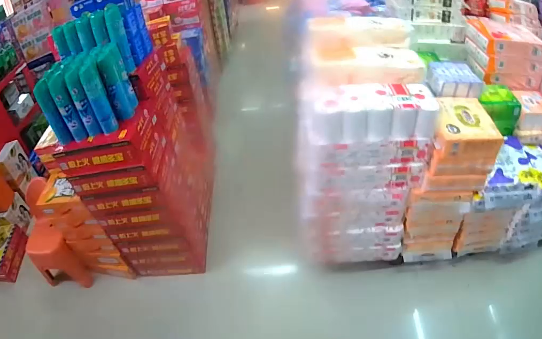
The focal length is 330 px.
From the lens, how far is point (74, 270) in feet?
5.586

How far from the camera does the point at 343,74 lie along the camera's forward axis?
111.0 cm

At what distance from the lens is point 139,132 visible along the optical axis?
117.2 cm

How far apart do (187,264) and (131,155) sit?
801 mm

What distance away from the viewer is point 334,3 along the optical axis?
200.5 cm

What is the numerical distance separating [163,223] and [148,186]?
0.264 metres

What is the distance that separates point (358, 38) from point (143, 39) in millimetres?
877

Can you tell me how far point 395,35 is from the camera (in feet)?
3.894

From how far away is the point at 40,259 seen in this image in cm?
162.6

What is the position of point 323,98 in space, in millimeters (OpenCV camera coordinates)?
(170, -237, 1069)

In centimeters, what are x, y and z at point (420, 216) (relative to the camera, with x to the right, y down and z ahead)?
(63.7, 19.7, 129.6)

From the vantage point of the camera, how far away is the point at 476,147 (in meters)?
1.013

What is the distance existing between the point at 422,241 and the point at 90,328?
1.920m

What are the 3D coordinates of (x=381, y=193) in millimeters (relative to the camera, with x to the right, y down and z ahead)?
(425, 92, 1218)

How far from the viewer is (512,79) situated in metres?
1.274

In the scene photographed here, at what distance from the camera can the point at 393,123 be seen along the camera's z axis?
3.433ft

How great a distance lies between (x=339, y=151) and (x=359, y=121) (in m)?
0.129
